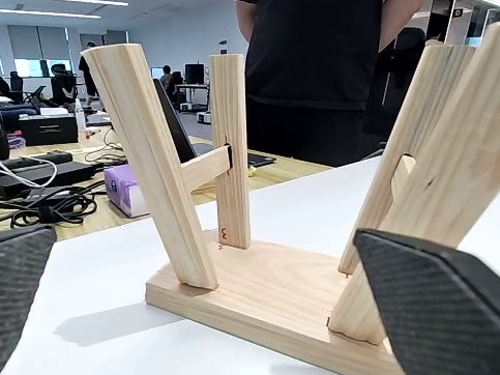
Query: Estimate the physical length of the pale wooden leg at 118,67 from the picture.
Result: Approximately 201 millimeters.
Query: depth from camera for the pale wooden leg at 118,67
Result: It's roughly 191 millimeters from the lens.
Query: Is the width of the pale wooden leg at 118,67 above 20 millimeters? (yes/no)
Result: Yes.
